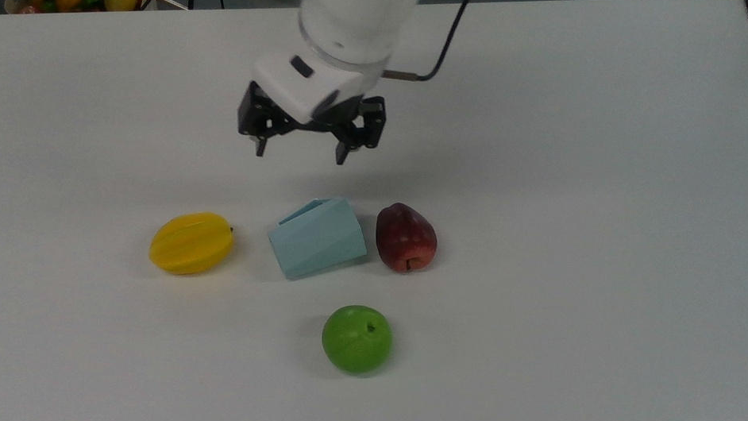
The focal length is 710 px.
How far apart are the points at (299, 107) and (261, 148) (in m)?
0.186
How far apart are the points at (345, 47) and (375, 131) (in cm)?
17.4
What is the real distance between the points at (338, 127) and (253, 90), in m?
0.094
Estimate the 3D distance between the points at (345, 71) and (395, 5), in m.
0.080
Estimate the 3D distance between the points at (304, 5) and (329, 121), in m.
0.124
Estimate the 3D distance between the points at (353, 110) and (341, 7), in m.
0.153
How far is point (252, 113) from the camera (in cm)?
71.1
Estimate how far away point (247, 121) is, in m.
0.722
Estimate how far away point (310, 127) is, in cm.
73.9
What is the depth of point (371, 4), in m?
0.533
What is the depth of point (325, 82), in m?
0.597
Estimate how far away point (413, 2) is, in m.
0.553
